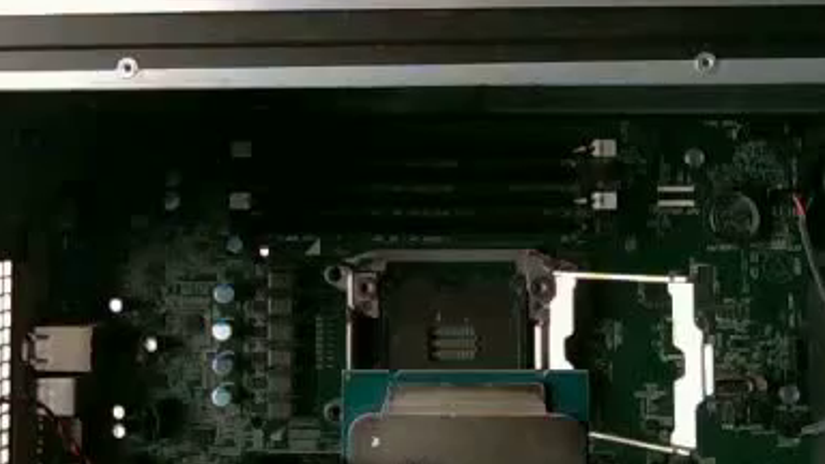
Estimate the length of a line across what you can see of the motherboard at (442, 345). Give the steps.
Actual size ≈ 28.2 cm
Edge pixels: (98, 342), (805, 350)
Size in pixels = √((805 - 98)² + (350 - 342)²) = 707 px
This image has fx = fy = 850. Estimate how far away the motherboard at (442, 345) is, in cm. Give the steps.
Distance from the camera = focal length · actual size / size in pixels = 850 · 28.2 / 707 = 33.9 cm
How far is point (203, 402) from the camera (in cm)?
34.5
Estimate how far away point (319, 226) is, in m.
0.347
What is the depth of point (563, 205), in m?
0.343
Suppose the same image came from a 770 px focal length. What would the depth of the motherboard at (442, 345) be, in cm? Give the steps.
Distance from the camera = focal length · actual size / size in pixels = 770 · 28.2 / 707 = 30.7 cm
